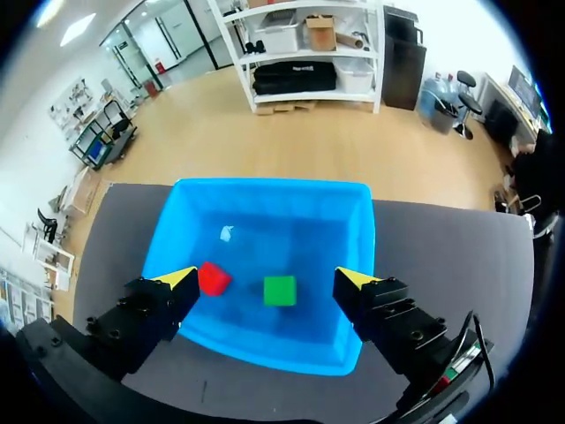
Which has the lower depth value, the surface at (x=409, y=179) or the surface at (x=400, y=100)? The surface at (x=409, y=179)
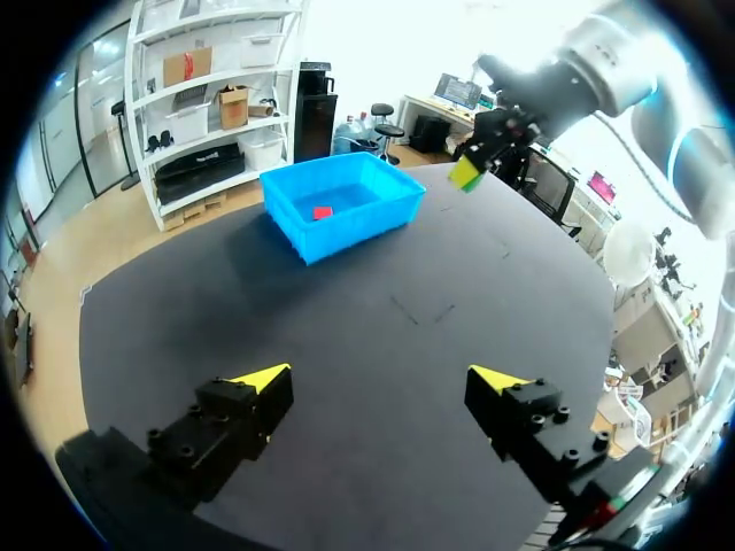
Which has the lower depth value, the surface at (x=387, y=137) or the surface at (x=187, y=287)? The surface at (x=187, y=287)
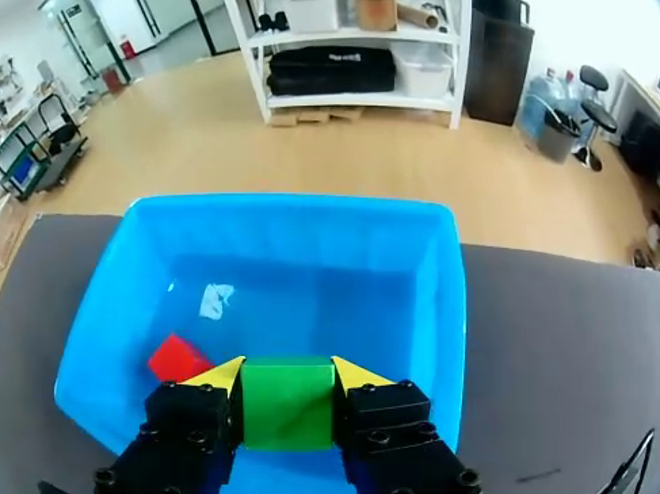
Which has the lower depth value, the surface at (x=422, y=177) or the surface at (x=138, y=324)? The surface at (x=138, y=324)
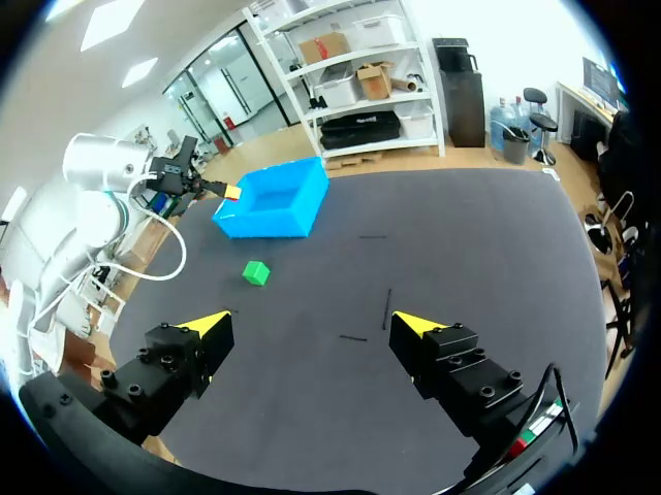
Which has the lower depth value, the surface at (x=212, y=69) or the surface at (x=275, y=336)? The surface at (x=275, y=336)
